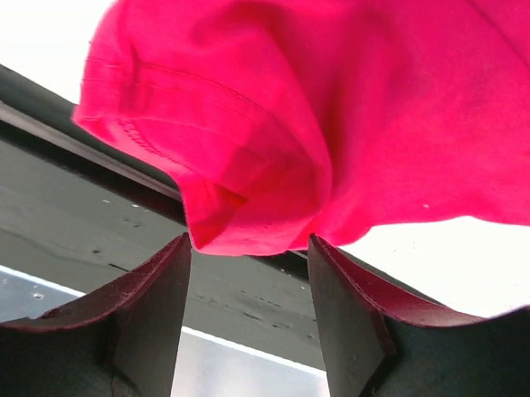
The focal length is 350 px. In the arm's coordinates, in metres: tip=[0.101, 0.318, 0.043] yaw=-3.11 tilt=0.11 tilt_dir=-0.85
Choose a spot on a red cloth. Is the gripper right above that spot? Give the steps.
Red cloth: pixel (333, 107)
Where the gripper would land: (250, 216)
Offset right in the picture ≈ 0.031 m
Offset up in the picture ≈ 0.050 m
Picture right, in the arm's axes = (cos(yaw), sin(yaw)) = (cos(-3.11), sin(-3.11)) = (-1.000, -0.032)
Picture up, in the arm's axes = (-sin(yaw), cos(yaw)) = (0.032, -1.000)
Move = offset right × picture right + offset up × picture up = 0.031 × (-1.000, -0.032) + 0.050 × (0.032, -1.000) = (-0.029, -0.051) m
Goal = tip + move = (0.101, 0.318) + (-0.029, -0.051) = (0.072, 0.267) m
Distance to move = √((-0.029)² + (-0.051)²) = 0.059 m
Lined up (within 0.02 m)? 0.059 ≥ 0.02, so no
